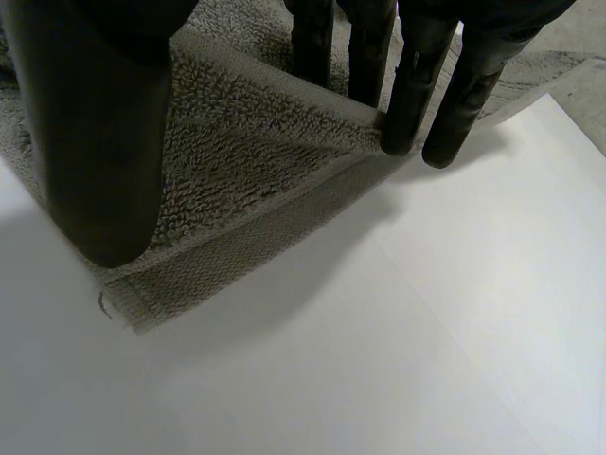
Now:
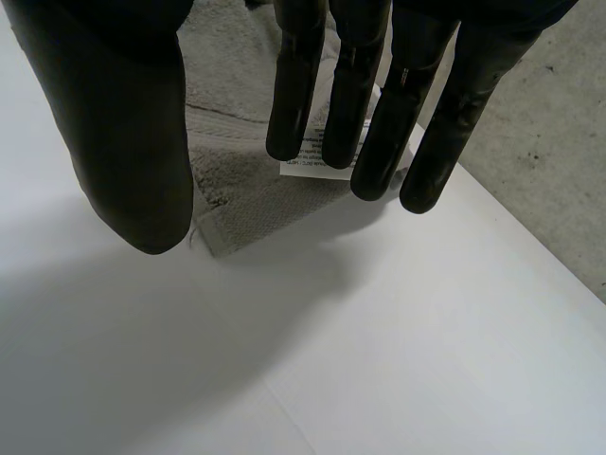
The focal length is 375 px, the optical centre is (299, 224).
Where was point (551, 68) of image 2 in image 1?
out of view
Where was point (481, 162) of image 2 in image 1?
out of view
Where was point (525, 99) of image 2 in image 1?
out of view
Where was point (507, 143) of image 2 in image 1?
out of view
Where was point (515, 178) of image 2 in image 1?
out of view
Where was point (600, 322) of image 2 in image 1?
[550, 120]
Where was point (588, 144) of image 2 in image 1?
out of view
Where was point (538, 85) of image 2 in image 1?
out of view
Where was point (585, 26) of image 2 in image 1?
out of view
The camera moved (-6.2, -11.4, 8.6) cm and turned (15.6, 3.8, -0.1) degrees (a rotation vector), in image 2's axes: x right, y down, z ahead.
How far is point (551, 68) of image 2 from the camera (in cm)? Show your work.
Same point in image 1: out of view, so can't triangulate
Depth ≈ 49.5 cm
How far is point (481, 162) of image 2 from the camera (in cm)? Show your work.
Same point in image 1: out of view, so can't triangulate
Depth ≈ 56.5 cm
